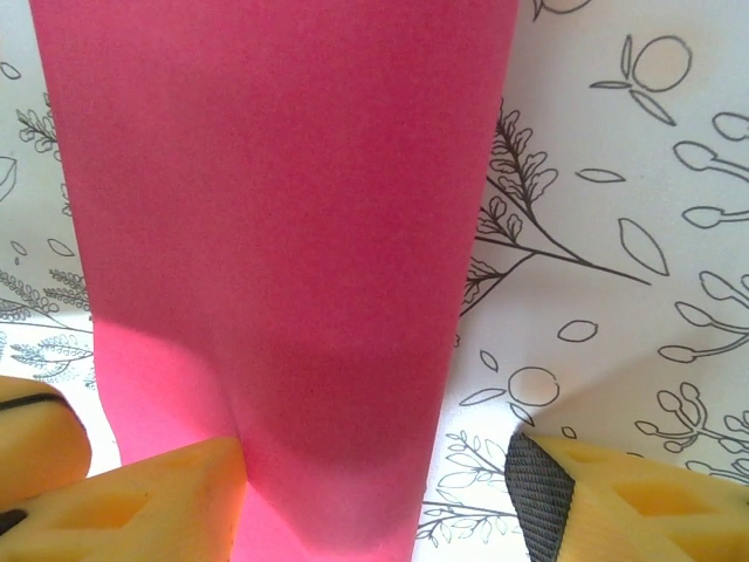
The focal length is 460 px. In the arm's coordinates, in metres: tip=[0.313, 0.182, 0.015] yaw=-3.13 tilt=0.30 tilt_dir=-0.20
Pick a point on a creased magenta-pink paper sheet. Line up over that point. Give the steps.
Creased magenta-pink paper sheet: pixel (274, 160)
Spot straight below the gripper: (383, 454)
Gap right in the picture ≈ -0.016 m
Gap up in the picture ≈ 0.059 m
Picture right, in the arm's axes = (cos(yaw), sin(yaw)) = (cos(-3.13), sin(-3.13)) = (-1.000, -0.012)
Picture up, in the arm's axes = (-sin(yaw), cos(yaw)) = (0.012, -1.000)
Move = gap right × picture right + gap up × picture up = -0.016 × (-1.000, -0.012) + 0.059 × (0.012, -1.000) = (0.017, -0.059) m
Goal = tip + move = (0.313, 0.182) + (0.017, -0.059) = (0.330, 0.123) m
Distance to move = √(0.017² + (-0.059)²) = 0.061 m
Lined up to begin with (within 0.02 m)? 0.061 ≥ 0.02, so no
